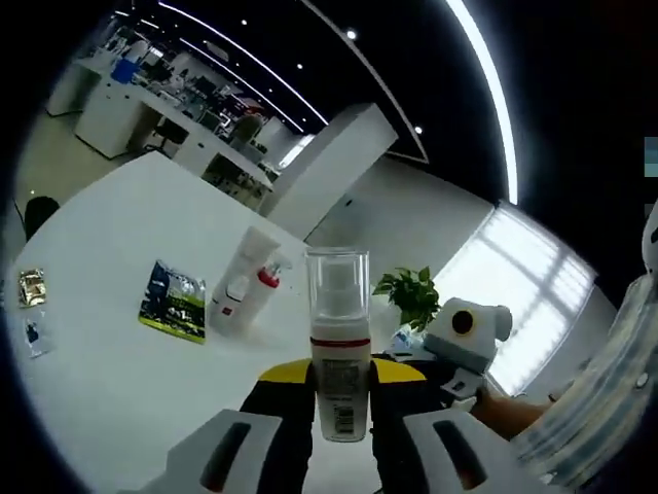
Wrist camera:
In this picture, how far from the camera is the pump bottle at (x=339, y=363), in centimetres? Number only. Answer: 9.3
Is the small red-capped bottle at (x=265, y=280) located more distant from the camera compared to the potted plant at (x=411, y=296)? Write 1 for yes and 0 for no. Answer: 0
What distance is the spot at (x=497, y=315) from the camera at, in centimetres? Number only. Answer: 16.7
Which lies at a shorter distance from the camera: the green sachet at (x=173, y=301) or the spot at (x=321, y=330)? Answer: spot at (x=321, y=330)
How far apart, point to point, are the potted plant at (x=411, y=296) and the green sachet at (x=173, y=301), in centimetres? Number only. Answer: 96.7
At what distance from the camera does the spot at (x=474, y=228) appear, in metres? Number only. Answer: 2.362
